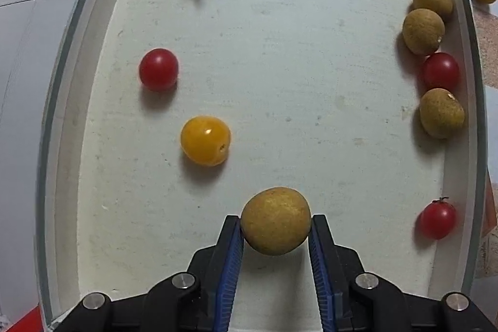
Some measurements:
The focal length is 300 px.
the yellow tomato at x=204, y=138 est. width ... 21 millimeters.
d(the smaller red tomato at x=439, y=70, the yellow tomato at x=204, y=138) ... 127 millimeters.
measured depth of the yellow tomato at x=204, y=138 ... 124 millimeters.
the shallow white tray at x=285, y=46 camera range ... 150 millimeters.
